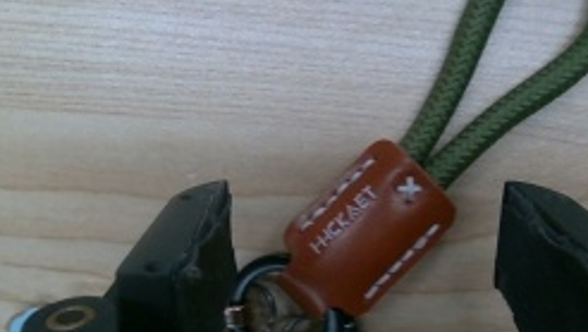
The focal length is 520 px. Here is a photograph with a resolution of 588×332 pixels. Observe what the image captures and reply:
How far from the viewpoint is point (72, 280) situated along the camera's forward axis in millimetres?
129

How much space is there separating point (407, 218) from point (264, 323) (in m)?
0.041

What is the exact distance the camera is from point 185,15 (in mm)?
123

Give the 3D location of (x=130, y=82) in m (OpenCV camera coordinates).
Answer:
(-0.038, -0.020, 0.126)

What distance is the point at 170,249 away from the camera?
75 millimetres

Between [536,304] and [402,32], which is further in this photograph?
[402,32]

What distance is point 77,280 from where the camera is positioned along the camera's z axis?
12.9cm

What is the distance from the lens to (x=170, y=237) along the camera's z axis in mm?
78

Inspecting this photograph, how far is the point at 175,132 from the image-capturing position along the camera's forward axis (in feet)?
0.409

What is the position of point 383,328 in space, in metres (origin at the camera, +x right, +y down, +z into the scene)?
(0.021, 0.038, 0.120)

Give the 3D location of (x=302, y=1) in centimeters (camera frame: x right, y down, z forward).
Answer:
(0.2, -3.7, 12.0)

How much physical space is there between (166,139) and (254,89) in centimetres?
2.4

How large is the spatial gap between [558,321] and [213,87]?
8.7cm

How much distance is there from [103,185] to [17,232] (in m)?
0.025

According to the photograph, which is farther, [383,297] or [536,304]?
[383,297]

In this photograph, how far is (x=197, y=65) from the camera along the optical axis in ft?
0.405

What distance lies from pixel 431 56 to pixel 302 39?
0.097 ft

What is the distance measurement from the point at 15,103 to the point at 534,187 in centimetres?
11.8

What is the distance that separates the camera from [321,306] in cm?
10.8

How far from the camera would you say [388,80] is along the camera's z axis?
0.387 ft

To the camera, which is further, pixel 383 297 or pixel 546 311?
pixel 383 297
